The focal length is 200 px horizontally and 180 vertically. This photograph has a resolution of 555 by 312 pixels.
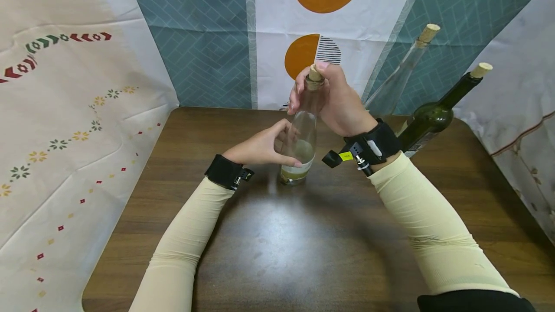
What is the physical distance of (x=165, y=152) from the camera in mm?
569

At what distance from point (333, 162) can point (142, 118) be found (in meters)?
0.63

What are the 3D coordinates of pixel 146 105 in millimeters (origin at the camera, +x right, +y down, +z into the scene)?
(-410, -174, 626)

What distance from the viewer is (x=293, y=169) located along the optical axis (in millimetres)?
456

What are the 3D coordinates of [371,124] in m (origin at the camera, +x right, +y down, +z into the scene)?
(0.131, -0.052, 0.296)

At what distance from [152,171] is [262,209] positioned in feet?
1.01

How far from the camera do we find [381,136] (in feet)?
0.95

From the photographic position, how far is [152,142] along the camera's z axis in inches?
27.95

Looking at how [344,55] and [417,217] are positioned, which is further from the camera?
[344,55]

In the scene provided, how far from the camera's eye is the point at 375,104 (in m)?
0.49

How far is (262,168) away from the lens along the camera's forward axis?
547 millimetres

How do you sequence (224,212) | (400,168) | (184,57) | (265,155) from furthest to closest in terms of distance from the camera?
(184,57), (224,212), (265,155), (400,168)

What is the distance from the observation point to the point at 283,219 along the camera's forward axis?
48.2cm

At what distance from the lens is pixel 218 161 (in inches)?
15.37

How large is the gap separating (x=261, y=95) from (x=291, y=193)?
35.5 cm

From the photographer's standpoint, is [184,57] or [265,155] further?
[184,57]

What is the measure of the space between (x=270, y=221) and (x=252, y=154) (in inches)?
7.68

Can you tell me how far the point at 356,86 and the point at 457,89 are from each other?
26.0cm

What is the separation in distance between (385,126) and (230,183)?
0.29 m

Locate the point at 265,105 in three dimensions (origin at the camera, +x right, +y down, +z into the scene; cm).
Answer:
(-4.9, -18.7, 67.9)

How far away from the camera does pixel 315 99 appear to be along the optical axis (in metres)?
0.31

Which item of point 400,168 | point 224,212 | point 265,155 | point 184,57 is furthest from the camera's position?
point 184,57

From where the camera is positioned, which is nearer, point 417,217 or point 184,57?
point 417,217
